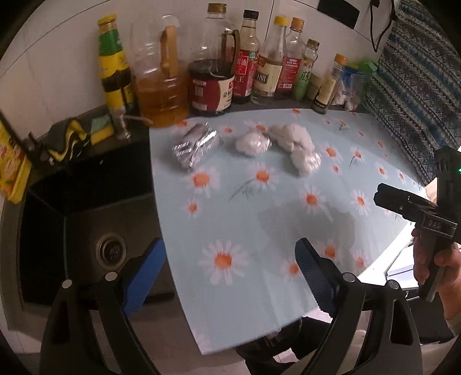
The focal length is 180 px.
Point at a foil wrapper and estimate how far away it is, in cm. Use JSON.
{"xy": [199, 142], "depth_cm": 27.8}
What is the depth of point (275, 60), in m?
0.308
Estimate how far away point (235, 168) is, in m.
0.314
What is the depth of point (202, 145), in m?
0.284
